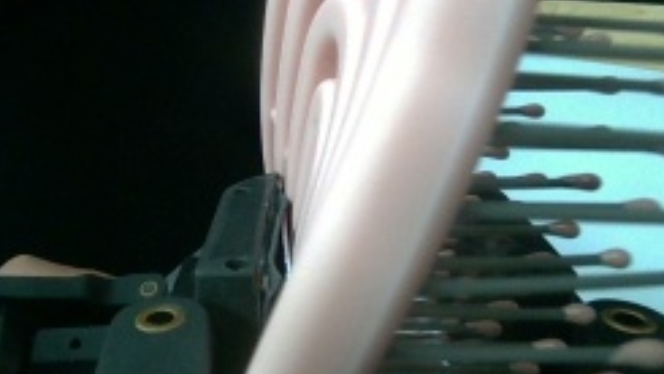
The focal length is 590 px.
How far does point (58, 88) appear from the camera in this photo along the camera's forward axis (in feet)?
3.079

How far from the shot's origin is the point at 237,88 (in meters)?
1.129

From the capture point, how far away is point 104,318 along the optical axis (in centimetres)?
15.3

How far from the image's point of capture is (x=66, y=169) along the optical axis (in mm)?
985

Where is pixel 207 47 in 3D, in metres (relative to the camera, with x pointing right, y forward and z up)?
(-0.229, 1.069, 0.255)

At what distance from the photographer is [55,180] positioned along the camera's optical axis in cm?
98.1

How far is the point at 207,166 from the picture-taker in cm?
114.6

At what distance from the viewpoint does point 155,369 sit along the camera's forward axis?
0.208 ft

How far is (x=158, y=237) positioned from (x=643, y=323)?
1.115 metres

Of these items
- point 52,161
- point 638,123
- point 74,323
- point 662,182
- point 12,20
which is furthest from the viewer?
point 52,161

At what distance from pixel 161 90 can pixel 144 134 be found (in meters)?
0.084

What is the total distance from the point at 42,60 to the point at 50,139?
0.129 m

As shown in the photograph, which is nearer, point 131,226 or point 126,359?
point 126,359

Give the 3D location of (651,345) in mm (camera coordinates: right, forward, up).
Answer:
(36, 69, -18)

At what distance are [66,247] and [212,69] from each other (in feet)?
1.374

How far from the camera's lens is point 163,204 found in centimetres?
111.6

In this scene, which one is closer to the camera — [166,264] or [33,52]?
[33,52]
